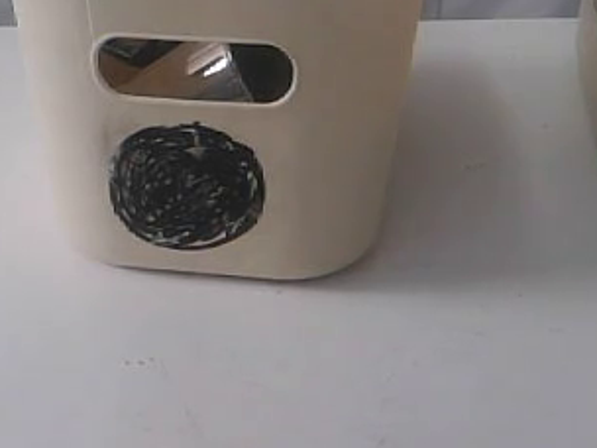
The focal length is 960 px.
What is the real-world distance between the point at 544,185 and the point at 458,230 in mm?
69

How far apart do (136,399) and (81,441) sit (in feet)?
0.099

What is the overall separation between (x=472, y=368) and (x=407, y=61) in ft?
0.417

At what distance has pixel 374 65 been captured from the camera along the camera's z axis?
1.251ft

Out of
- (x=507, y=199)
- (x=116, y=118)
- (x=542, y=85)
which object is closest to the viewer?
(x=116, y=118)

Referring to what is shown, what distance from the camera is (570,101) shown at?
621 mm

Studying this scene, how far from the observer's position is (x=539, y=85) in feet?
2.098

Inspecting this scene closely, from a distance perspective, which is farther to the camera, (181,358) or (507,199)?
(507,199)

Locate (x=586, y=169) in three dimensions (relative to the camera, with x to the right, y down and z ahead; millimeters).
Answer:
(152, -28, 547)

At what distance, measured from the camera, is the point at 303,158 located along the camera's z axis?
0.396m

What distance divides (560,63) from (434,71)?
84 mm

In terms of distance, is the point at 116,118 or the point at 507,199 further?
the point at 507,199

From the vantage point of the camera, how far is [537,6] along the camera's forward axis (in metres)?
0.791

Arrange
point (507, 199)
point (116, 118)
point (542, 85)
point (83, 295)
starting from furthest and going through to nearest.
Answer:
1. point (542, 85)
2. point (507, 199)
3. point (83, 295)
4. point (116, 118)

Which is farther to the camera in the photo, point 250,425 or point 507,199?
point 507,199

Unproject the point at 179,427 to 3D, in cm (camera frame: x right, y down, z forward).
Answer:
(-4.4, 7.7, 35.8)

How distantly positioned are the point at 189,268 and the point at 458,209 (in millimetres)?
150

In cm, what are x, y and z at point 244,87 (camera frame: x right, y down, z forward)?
(-2.2, -5.5, 39.4)

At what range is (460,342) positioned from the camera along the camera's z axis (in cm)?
41.3

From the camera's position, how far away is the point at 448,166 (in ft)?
1.793

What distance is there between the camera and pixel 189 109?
0.382 m

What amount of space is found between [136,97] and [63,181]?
63mm

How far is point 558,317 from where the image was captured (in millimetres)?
432
